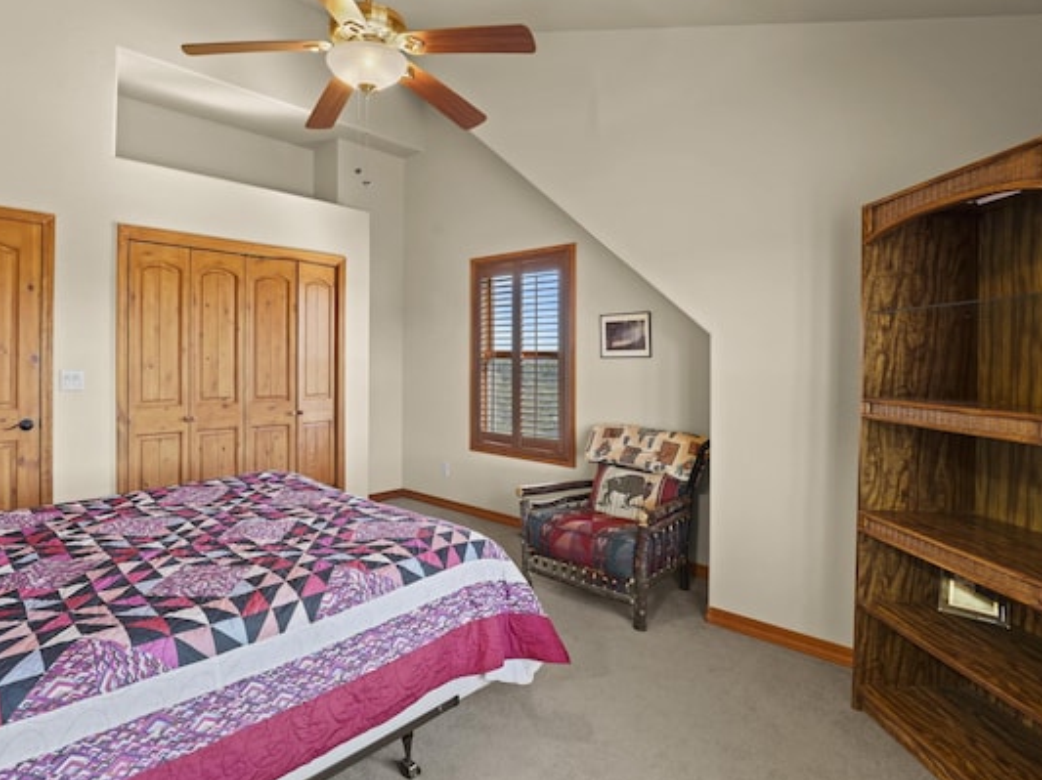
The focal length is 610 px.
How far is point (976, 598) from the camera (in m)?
2.270
